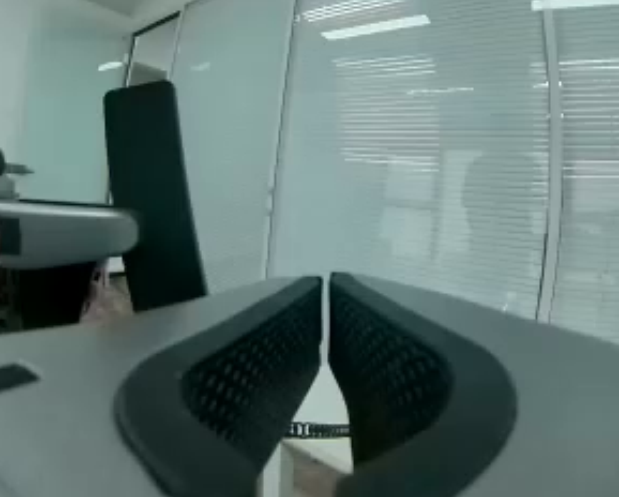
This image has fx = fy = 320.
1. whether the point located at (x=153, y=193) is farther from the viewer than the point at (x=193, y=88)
No
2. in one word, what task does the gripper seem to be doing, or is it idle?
idle
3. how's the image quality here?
a bit blurry and low-res
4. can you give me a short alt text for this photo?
black gripper fingers in an office with glass walls
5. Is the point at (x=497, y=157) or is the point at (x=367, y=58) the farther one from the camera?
The point at (x=367, y=58)
